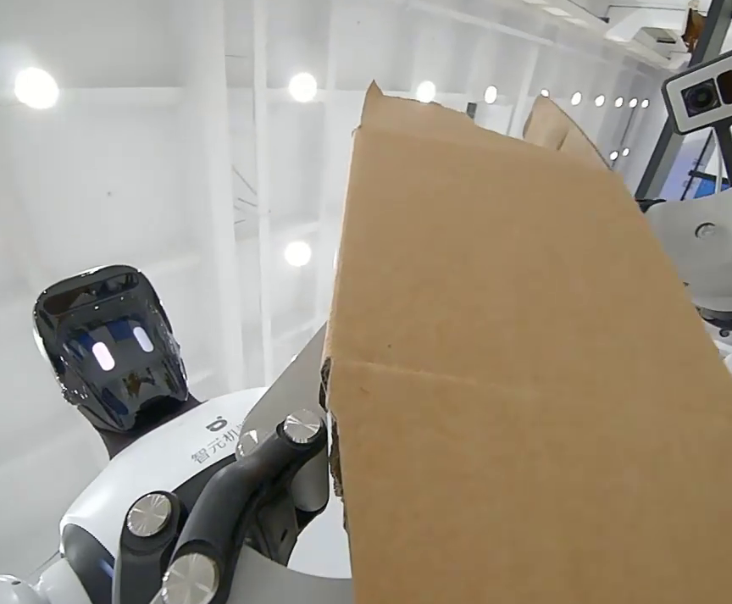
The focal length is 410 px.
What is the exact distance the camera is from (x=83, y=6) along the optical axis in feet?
6.553

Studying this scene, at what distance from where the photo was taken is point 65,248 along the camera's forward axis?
7.770 feet

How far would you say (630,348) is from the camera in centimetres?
7.7

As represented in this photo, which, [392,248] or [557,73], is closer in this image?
[392,248]

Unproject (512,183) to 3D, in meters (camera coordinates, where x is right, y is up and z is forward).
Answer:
(0.037, 0.030, 0.105)

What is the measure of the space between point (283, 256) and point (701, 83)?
3211 mm

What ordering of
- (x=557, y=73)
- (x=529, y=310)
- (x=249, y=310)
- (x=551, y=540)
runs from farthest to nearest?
(x=557, y=73) → (x=249, y=310) → (x=529, y=310) → (x=551, y=540)

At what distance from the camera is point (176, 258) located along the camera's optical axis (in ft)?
9.128

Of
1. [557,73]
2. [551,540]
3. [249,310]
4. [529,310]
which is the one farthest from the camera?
[557,73]

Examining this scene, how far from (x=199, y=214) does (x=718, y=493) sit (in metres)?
3.030

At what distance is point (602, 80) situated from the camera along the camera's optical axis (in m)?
4.953

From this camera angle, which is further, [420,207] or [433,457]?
[420,207]

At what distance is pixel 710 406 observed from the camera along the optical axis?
70mm

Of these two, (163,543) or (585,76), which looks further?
(585,76)

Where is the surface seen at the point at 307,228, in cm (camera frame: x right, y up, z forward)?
(-51.1, 58.3, 336.3)

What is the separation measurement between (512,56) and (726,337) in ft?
16.051

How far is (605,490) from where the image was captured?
0.061 m

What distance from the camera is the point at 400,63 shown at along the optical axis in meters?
3.365

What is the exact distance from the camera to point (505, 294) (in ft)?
0.267

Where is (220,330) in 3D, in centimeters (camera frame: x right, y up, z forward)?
(-115.5, -24.0, 315.6)

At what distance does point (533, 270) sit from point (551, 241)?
0.037 ft

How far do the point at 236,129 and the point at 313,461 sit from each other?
119.42 inches

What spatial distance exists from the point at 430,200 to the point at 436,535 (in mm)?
71
